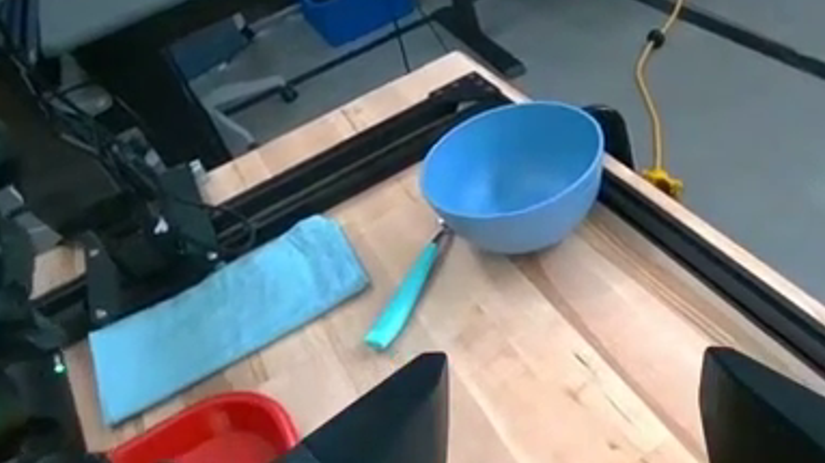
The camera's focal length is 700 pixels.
**Question:** 33 centimeters: is the blue bowl seen at (515, 166) wider than that? Answer yes or no.
**Answer:** No.

**Question:** depth of the blue bowl seen at (515, 166)
**Answer:** 62.6 centimeters.

